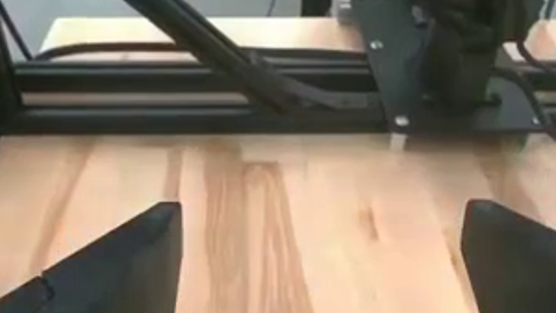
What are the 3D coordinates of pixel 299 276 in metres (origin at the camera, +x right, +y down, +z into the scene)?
(0.013, 0.073, 0.375)

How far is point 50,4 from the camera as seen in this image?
2.16 meters

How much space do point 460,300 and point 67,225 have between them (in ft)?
0.83

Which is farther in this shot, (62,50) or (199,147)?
(62,50)

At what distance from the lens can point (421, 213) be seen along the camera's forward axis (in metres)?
0.42

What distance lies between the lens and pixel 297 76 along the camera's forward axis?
502mm

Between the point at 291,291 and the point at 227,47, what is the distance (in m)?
0.17

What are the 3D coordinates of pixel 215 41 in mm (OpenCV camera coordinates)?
(-44, -81, 420)

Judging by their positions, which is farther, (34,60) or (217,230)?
(34,60)

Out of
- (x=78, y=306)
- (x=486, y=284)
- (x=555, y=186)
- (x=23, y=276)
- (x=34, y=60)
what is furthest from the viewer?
(x=34, y=60)

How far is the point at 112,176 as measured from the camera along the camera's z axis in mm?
432

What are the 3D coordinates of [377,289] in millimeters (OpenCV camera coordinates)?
(60, 80, 371)

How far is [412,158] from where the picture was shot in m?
0.46

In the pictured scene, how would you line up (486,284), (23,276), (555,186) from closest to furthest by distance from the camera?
(486,284), (23,276), (555,186)

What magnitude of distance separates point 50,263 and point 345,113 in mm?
236

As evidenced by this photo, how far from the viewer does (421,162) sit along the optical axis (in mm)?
454

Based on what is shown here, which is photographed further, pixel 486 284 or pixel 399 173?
pixel 399 173

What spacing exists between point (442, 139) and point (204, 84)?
0.19m

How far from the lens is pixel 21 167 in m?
0.44

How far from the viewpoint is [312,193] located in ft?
1.40

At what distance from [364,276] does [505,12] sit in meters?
0.20

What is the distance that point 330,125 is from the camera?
1.548ft

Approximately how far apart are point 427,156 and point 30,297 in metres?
0.41
